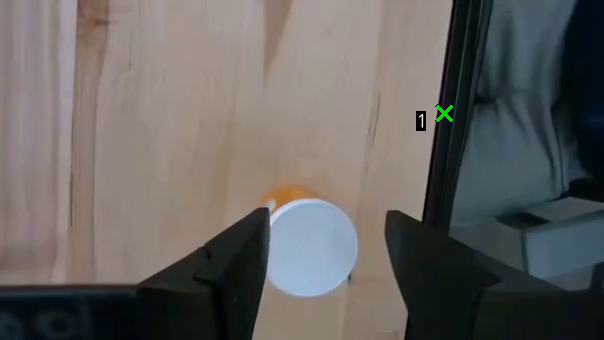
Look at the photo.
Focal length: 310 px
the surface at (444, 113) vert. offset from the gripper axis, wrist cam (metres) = 0.022 up
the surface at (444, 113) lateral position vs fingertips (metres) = 0.088 to the right
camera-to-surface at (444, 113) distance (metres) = 0.216
